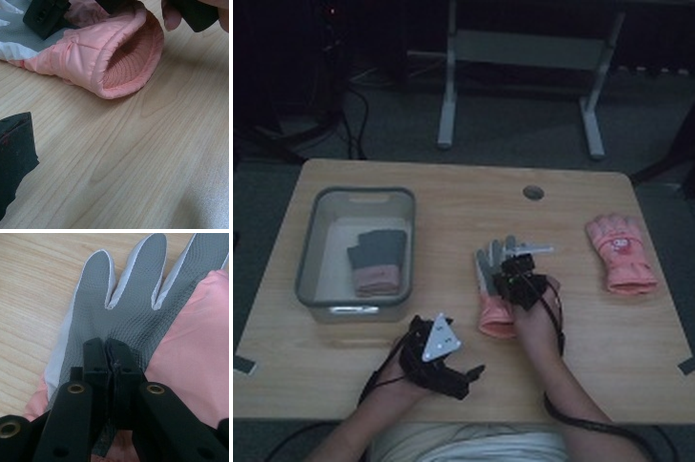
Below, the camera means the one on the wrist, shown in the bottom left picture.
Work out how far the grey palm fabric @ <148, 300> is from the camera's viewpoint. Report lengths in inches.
4 inches
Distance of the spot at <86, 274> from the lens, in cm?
12 centimetres
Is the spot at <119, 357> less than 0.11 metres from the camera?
yes
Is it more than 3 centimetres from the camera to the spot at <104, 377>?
yes
